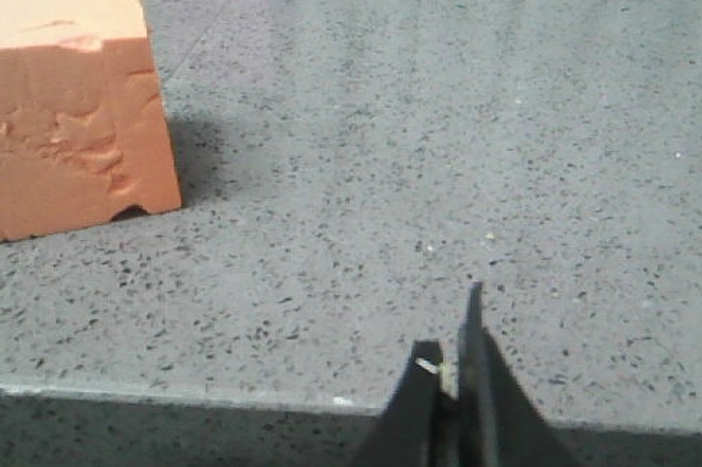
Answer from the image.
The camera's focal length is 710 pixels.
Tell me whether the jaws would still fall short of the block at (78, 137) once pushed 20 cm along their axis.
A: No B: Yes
A
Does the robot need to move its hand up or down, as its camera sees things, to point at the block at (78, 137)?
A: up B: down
A
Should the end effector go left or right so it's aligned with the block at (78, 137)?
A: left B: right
A
